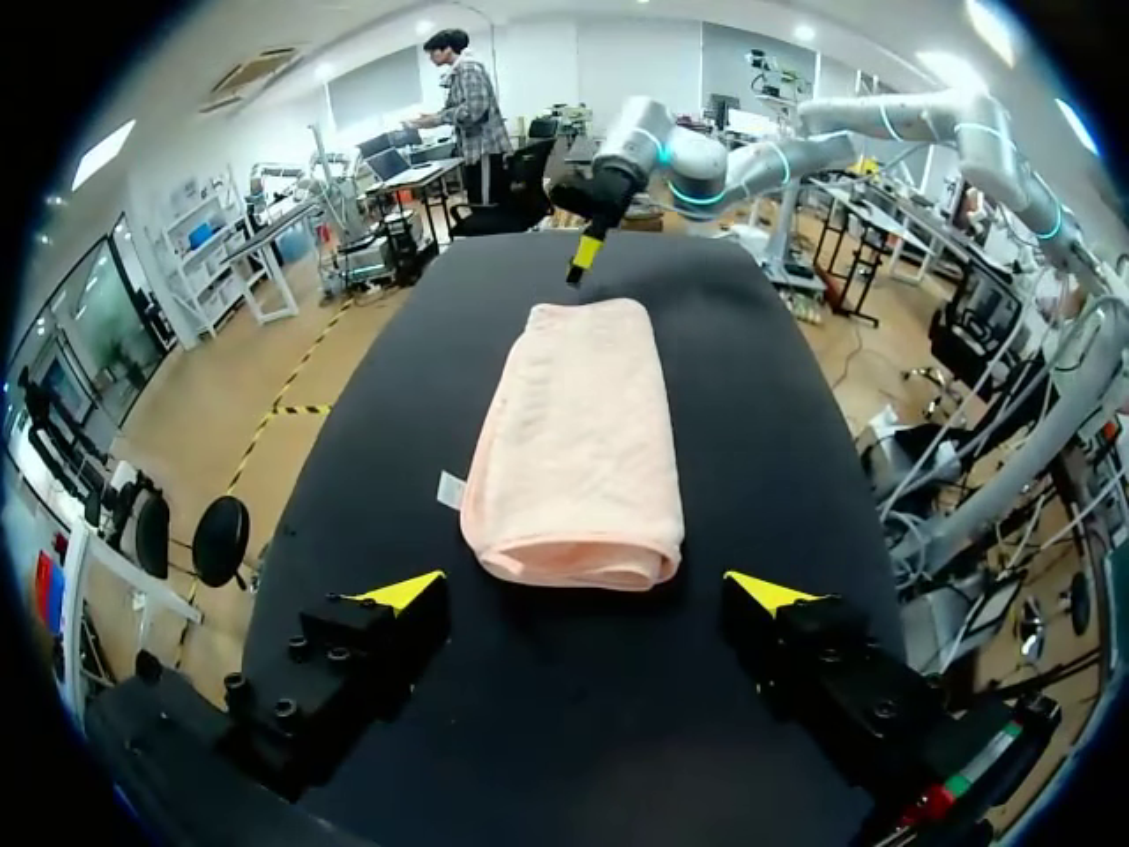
Question: Let me know whether the towel near column 570, row 498 exceeds 10 centimeters in width. (Y/N)
Answer: Y

Question: What distance separates the towel near column 570, row 498 from the camera in cm? Tell me briefly.
Answer: It's about 29.1 centimeters away.

